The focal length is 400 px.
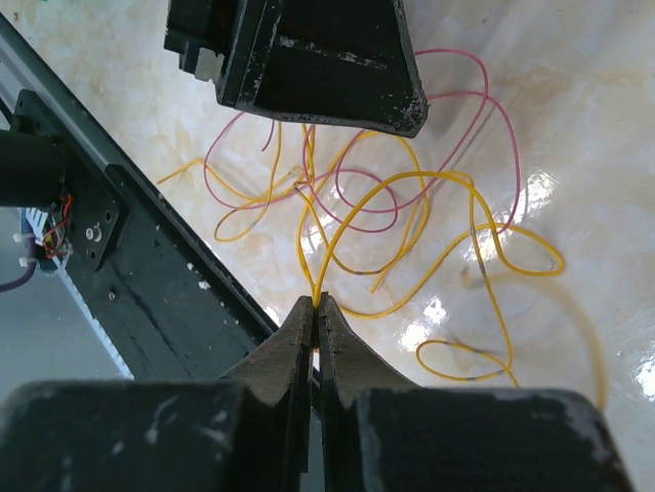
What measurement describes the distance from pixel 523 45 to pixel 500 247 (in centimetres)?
8.6

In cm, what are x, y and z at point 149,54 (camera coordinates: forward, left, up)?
(29.7, 13.3, 14.2)

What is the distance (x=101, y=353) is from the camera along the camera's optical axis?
0.342 metres

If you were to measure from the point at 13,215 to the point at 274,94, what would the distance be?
16.53 inches

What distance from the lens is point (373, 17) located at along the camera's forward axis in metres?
0.130

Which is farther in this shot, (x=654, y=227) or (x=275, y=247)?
(x=275, y=247)

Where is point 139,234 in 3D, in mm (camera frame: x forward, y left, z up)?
(311, 146, 9)

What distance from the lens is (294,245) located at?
0.236 m

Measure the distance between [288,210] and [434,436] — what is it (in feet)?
0.694

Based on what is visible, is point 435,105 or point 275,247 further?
point 275,247

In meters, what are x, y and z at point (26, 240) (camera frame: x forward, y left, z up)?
(0.405, 0.307, 0.006)

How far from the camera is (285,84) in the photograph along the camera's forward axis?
133 mm

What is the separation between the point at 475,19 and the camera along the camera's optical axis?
17.7cm

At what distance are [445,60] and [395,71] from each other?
0.055 m

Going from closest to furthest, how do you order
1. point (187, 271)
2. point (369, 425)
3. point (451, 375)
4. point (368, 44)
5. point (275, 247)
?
point (369, 425)
point (368, 44)
point (451, 375)
point (275, 247)
point (187, 271)

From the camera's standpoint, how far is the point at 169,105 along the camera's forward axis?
0.288 m

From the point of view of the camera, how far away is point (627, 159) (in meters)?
0.151

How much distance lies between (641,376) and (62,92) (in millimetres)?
465

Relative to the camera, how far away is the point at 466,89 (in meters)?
0.181

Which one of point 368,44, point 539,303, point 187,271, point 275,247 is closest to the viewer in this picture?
point 368,44

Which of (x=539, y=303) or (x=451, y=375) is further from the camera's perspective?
(x=451, y=375)

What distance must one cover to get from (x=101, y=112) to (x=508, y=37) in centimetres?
31.3

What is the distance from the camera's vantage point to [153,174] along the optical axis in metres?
0.303
